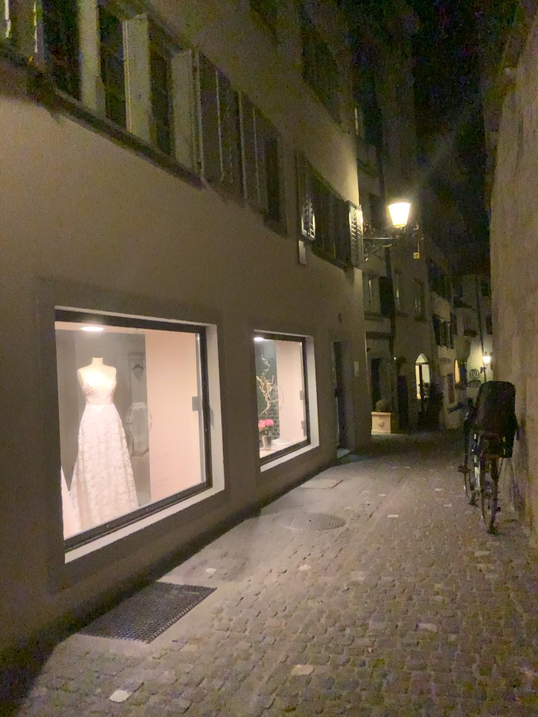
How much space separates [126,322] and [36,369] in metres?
1.16

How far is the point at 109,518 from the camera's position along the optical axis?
4625mm

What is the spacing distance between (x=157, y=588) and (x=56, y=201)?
2.79m

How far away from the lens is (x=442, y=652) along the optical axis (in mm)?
3070

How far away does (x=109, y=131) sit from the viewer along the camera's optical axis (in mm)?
4609

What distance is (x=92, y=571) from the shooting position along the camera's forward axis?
4125mm

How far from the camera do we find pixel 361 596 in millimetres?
3873

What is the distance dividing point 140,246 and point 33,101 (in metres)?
1.40

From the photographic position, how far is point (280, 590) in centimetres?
407

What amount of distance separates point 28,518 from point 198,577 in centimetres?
143

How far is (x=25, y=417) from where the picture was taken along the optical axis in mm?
3596

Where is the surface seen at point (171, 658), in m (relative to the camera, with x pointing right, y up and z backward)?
(-0.53, -1.69, -3.27)

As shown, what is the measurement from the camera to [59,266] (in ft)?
13.0

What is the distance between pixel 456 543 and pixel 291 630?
1977 millimetres

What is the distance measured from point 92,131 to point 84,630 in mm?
3422

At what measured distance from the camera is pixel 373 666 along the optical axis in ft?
9.86

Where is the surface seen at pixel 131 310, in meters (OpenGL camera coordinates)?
(-1.08, 0.32, -4.74)

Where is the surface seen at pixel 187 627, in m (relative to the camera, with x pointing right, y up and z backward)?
(-0.49, -1.68, -3.62)
